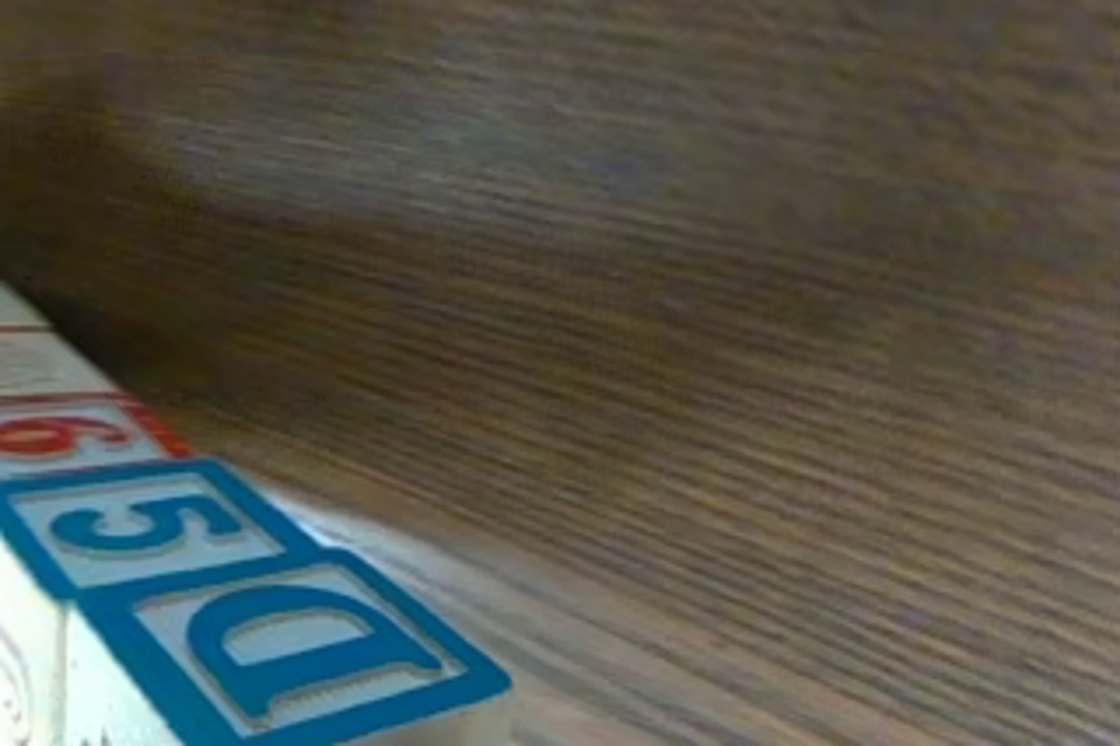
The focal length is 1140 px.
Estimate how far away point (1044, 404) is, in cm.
11.0
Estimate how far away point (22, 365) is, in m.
0.165
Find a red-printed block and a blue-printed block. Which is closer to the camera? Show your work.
Red-printed block: pixel (64, 429), depth ≈ 14.7 cm
Blue-printed block: pixel (110, 527), depth ≈ 12.4 cm
Comparison: 12.4 < 14.7
Closer: blue-printed block
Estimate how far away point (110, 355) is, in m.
0.194
